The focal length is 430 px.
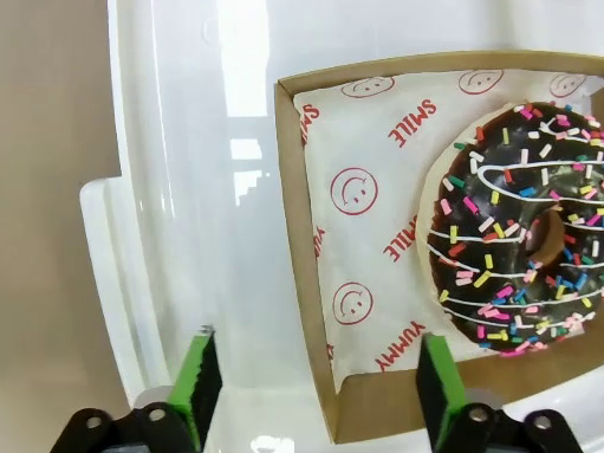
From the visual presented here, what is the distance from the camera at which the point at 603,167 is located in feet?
0.41

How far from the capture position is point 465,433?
0.09 m

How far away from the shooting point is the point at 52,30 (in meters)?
0.14

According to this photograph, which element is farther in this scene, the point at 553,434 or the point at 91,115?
the point at 91,115

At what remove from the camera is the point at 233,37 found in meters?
0.14

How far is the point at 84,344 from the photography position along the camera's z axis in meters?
0.17

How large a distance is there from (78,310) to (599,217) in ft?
0.70

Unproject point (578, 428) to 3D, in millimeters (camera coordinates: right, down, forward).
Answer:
(162, 118, 194)

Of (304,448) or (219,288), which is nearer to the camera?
(219,288)

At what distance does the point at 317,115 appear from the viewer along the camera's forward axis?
14.9cm

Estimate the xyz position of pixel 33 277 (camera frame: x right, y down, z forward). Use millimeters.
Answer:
(-120, 23, 165)

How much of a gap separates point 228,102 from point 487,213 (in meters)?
0.10

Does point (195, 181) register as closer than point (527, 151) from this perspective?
No

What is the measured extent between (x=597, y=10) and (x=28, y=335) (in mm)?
308

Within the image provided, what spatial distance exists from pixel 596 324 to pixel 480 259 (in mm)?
95

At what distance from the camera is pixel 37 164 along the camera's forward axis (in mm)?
155

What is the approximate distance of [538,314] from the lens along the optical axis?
0.441 feet
